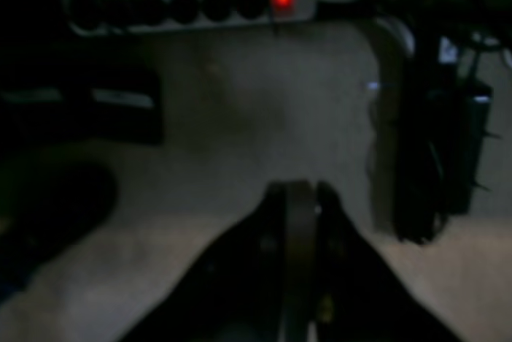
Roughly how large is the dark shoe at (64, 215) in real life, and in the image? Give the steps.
Real size ≈ 20.2 cm
Endpoints: (23, 256), (109, 171)
Size in pixels = √((109 − 23)² + (256 − 171)²) = 121 px
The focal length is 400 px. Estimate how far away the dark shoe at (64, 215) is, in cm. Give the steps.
Depth = focal length × real size / size in pixels = 400 × 20.2 / 121 = 66.8 cm
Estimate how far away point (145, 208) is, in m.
0.76
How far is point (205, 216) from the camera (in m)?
0.76
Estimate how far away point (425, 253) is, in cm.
77.8
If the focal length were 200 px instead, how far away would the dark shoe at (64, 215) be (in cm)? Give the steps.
Depth = focal length × real size / size in pixels = 200 × 20.2 / 121 = 33.4 cm
